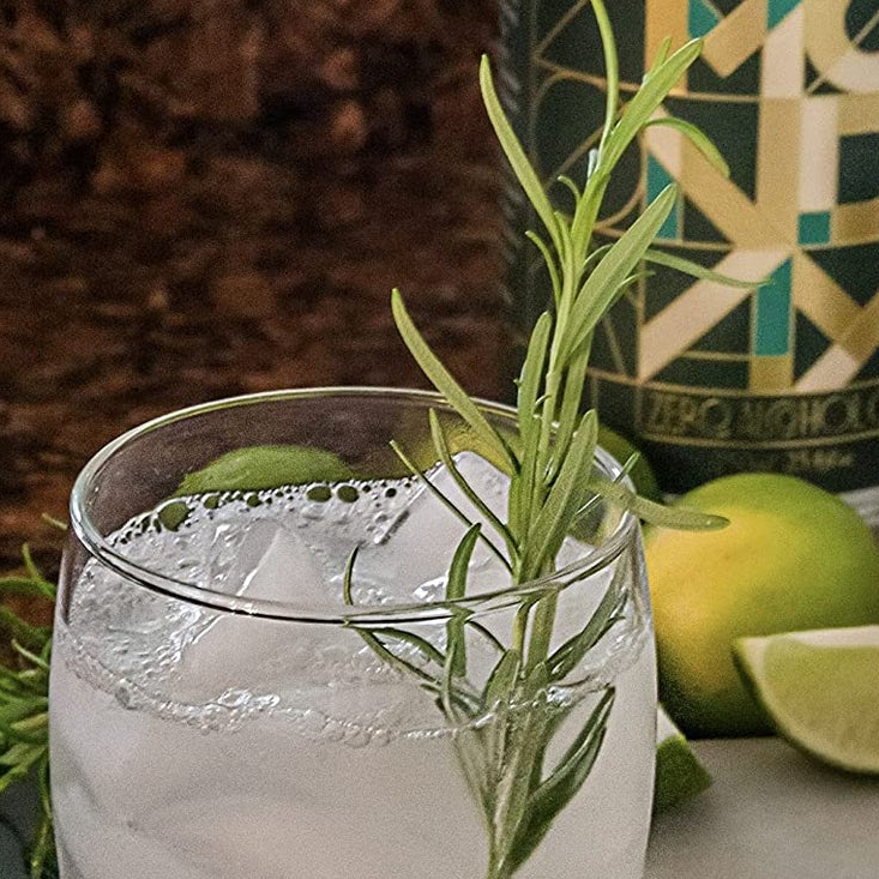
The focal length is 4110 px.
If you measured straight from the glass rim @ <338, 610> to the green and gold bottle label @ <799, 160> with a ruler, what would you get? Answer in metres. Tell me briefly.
roughly 0.225 metres
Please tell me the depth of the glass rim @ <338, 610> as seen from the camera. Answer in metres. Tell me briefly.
It's about 0.544 metres away.
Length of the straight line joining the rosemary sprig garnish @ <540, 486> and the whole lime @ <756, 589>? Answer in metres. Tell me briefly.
Around 0.152 metres.
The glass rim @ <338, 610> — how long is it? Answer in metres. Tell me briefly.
0.076 metres end to end.
